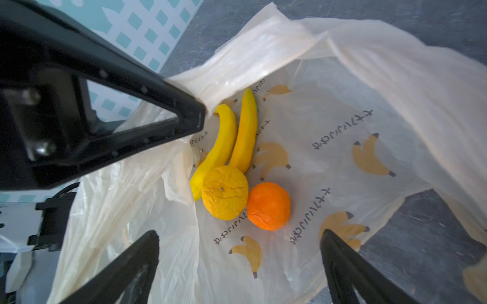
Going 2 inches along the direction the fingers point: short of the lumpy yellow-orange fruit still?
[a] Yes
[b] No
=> [a]
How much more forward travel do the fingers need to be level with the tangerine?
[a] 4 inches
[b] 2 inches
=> [a]
